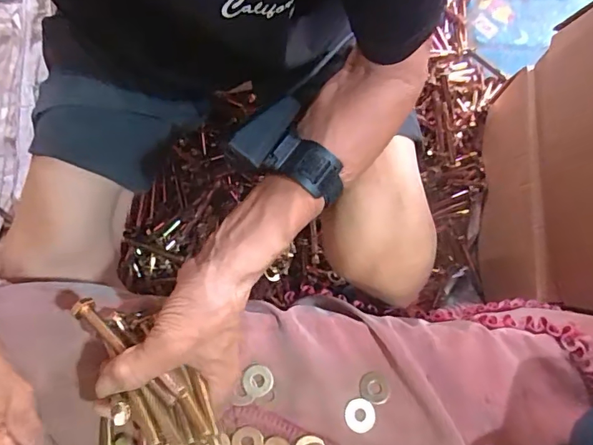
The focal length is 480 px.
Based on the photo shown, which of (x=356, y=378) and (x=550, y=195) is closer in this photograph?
(x=356, y=378)

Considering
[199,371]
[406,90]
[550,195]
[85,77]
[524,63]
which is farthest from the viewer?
[524,63]

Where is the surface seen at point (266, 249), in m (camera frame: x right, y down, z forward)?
(-0.022, 0.020, 0.356)

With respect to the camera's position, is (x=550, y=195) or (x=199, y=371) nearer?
(x=199, y=371)

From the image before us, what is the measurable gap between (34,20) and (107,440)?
0.873m

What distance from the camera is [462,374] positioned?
1.281ft

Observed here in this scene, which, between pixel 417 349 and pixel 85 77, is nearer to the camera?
pixel 417 349

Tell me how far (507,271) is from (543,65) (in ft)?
1.037

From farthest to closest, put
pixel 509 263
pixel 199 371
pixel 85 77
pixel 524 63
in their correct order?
pixel 524 63 → pixel 509 263 → pixel 85 77 → pixel 199 371

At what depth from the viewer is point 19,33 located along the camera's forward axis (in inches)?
36.96

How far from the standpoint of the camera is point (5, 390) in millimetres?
332

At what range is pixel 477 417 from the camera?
1.251 ft

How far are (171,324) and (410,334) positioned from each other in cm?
19.9

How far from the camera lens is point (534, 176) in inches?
28.05

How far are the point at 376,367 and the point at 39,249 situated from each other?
34.5 cm

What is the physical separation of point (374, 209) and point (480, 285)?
52.3cm

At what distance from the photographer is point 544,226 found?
0.686m

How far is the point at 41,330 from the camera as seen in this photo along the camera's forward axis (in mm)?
411

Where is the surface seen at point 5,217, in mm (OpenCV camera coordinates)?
(-536, -9, 894)

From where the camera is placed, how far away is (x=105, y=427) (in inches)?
15.19

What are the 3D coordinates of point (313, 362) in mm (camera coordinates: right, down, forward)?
(14, 117, 402)

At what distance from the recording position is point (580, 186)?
23.68 inches

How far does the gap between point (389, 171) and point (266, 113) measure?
11.8 cm
